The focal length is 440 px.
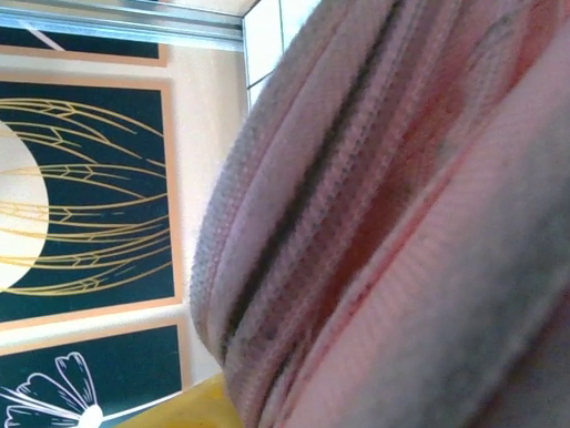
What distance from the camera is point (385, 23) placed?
0.071 metres

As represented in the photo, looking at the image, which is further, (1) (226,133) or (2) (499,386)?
(1) (226,133)

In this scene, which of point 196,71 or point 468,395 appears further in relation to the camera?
point 196,71

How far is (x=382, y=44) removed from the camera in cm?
7.1

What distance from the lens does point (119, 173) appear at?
1.988ft

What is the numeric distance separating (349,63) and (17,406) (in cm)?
65.3

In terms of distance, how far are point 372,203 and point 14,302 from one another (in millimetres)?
606

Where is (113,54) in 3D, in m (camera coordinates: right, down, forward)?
(-0.238, -0.220, 0.602)

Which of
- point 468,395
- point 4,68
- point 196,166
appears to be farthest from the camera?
point 196,166

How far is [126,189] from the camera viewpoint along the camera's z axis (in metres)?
0.611

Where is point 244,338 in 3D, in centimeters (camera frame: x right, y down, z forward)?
(-0.7, 2.1, 7.3)

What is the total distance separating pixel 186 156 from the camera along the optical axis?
0.653 m

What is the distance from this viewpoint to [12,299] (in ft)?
1.772

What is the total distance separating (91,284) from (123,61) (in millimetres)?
314

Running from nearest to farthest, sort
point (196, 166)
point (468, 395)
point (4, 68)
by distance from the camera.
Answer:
point (468, 395)
point (4, 68)
point (196, 166)

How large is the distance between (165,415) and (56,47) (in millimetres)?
625

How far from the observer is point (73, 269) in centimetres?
57.6

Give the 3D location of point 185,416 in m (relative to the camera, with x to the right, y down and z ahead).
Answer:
(-0.016, 0.033, 0.069)

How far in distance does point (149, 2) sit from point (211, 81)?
0.445ft

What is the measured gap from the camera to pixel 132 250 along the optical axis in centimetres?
61.5

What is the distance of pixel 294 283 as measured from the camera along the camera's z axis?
0.232 feet

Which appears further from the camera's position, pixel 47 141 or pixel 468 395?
pixel 47 141

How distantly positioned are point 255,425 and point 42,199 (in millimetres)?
587
